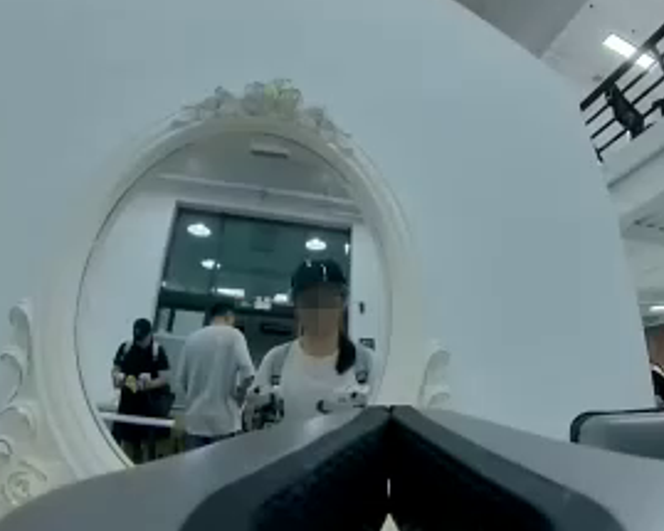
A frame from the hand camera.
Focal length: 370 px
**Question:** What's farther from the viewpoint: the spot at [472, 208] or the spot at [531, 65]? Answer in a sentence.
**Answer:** In terms of distance to the camera, between the spot at [472, 208] and the spot at [531, 65] the larger belongs to the spot at [531, 65].

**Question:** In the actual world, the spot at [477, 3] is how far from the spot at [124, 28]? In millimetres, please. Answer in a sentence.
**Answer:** The distance from the spot at [477, 3] to the spot at [124, 28] is 4254 millimeters.

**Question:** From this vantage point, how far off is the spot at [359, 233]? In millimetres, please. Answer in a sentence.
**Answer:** Seen from the camera, the spot at [359, 233] lies at a depth of 629 millimeters.

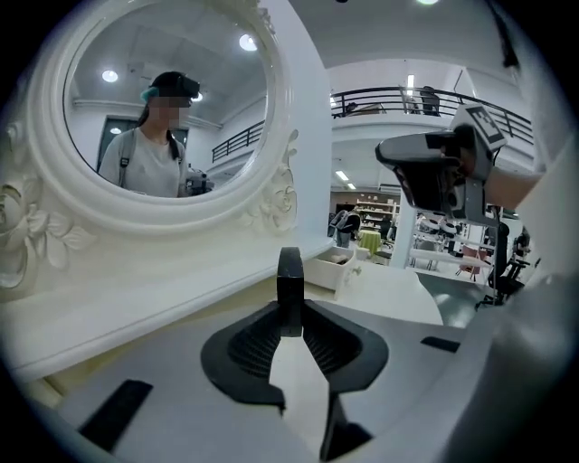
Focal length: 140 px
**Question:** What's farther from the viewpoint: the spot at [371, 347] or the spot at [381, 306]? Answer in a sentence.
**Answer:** In terms of distance to the camera, between the spot at [371, 347] and the spot at [381, 306] the larger belongs to the spot at [381, 306].

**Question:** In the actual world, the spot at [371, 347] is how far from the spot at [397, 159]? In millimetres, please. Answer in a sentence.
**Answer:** The distance from the spot at [371, 347] to the spot at [397, 159] is 195 millimeters.

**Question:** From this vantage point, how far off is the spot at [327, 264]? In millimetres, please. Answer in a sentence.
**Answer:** Seen from the camera, the spot at [327, 264] lies at a depth of 268 millimeters.

